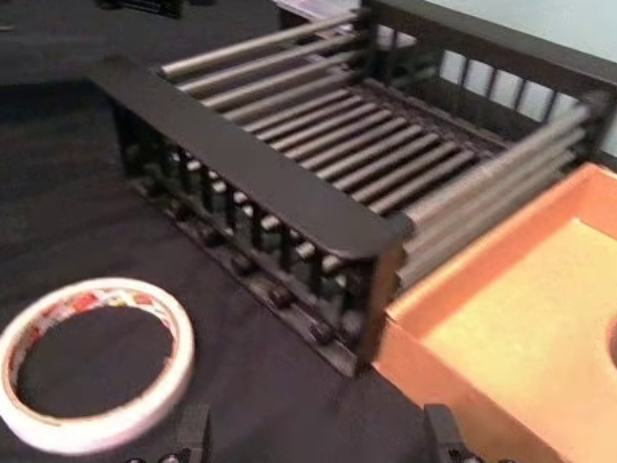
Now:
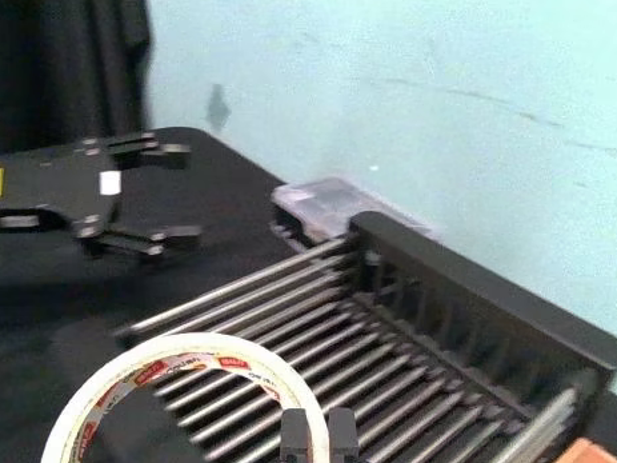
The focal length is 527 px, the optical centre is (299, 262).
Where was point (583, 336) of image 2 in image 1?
[594, 65]
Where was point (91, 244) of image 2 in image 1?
out of view
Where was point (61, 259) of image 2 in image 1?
[66, 66]
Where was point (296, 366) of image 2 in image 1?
[314, 133]
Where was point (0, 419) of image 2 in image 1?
[33, 179]
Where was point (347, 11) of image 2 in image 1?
out of view
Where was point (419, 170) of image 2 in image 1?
out of view
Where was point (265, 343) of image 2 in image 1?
[282, 117]
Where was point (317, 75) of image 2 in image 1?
out of view
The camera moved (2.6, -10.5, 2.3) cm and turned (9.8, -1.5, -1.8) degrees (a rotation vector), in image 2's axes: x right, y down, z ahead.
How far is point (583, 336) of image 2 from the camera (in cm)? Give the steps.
Same point in image 1: (594, 65)
Lens distortion: small
With the camera's turn undone = (594, 65) rotated by (-9.8, 1.5, 1.8) degrees = (603, 169)
Parallax in y = 169 − 336 = -167 px
Pixels from centre = 169 − 262 = -93 px
Depth = (focal length × move down − pixels from centre × move ahead) ÷ parallax = (527 × (-10.5) − (-93) × 2.3) ÷ (-167) = (-5533.5 − (-213.9)) ÷ (-167) = -5319.6 ÷ (-167) = 31.9 cm
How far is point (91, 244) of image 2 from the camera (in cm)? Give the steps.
Same point in image 1: out of view, so can't triangulate
Depth ≈ 33.4 cm
